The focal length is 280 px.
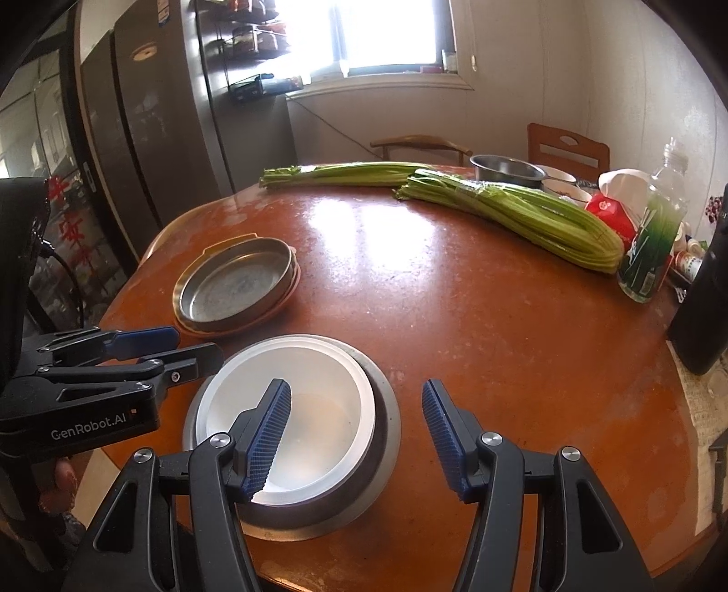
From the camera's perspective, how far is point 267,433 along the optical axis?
0.088 meters

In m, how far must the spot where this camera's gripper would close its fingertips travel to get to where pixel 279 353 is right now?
0.075

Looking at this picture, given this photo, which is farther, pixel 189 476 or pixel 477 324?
pixel 477 324

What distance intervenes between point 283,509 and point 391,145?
4.626 feet

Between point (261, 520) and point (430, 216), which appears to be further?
point (430, 216)

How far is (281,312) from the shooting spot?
0.296 metres

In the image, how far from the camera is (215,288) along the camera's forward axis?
30.1 cm

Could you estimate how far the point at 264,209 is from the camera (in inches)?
20.71

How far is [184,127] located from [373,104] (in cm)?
85.7

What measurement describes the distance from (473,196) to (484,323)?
242mm

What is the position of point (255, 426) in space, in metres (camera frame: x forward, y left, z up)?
(0.083, 0.034, -0.038)

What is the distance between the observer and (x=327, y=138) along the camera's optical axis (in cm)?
123.8

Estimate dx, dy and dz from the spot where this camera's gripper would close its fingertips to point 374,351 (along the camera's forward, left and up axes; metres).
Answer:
(0.118, -0.012, 0.001)

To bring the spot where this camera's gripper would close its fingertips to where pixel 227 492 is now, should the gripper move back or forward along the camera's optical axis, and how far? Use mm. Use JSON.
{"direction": "back", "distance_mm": 69}

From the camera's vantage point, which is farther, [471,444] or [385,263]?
[385,263]

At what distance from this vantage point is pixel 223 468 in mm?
66

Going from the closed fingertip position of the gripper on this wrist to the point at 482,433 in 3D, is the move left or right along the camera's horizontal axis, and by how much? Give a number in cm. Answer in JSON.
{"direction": "right", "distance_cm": 3.9}

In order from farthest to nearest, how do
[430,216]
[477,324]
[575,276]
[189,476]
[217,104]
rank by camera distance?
1. [217,104]
2. [430,216]
3. [575,276]
4. [477,324]
5. [189,476]

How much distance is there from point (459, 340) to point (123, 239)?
186.4cm

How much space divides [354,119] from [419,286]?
4.087 feet

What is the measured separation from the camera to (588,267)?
0.290 metres

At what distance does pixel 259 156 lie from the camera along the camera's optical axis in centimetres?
102.9

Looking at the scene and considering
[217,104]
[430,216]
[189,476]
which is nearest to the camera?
[189,476]

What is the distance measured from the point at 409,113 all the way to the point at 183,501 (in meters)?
1.470

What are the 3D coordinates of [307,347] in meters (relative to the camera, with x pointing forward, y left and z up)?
(0.178, 0.033, -0.023)

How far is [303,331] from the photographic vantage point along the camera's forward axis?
0.896 ft

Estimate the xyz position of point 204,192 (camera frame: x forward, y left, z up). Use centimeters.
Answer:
(87.6, 58.5, 45.1)
